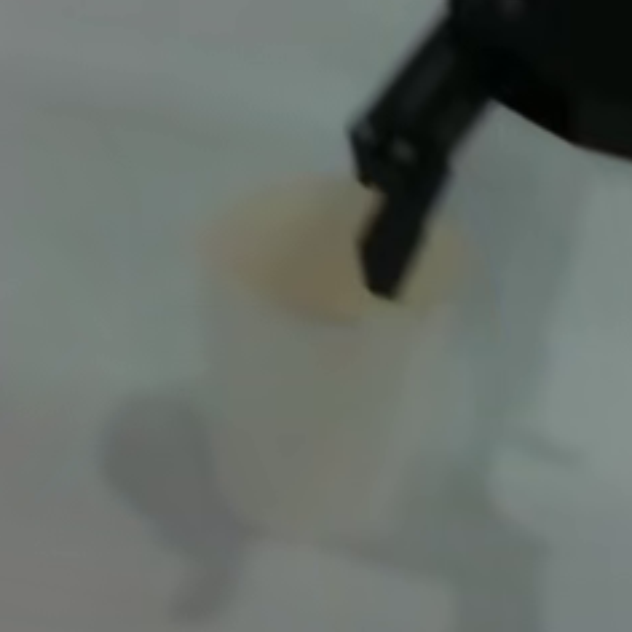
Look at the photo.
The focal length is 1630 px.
[INFO] the white paper cup maximum length (inches): 4
[INFO] the white paper cup z-depth (inches): 16
